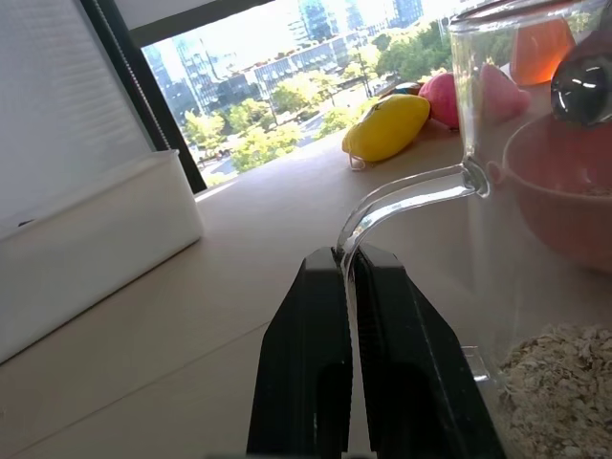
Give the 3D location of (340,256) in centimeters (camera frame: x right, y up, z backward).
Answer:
(0.8, -0.6, -9.0)

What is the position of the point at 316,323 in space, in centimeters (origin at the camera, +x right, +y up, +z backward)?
(0.2, -1.7, -6.7)

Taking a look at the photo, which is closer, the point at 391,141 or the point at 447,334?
the point at 447,334

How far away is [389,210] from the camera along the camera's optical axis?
0.317 feet

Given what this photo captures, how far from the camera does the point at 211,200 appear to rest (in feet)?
1.93

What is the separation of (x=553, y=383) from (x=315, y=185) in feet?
1.19

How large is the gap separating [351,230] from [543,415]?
0.09m

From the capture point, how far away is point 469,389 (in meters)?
0.06

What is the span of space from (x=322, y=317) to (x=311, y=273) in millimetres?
13

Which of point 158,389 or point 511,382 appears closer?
point 511,382

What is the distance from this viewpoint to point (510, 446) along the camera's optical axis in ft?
0.38

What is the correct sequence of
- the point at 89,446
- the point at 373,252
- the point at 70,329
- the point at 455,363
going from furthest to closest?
1. the point at 70,329
2. the point at 89,446
3. the point at 373,252
4. the point at 455,363

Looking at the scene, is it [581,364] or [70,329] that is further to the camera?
[70,329]

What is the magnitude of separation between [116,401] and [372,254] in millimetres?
222

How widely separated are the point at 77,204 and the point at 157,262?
0.325 ft

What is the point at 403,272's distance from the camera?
3.09 inches

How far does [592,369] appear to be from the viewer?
12.8cm

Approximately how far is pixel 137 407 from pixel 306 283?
0.20 m

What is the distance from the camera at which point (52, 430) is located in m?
0.23

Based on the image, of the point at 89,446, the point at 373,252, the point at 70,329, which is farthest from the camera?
the point at 70,329

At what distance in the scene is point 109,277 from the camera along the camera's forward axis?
1.192 feet

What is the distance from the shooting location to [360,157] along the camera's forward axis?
452 millimetres

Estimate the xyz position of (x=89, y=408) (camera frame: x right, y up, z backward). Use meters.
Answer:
(-0.136, -0.113, -0.233)
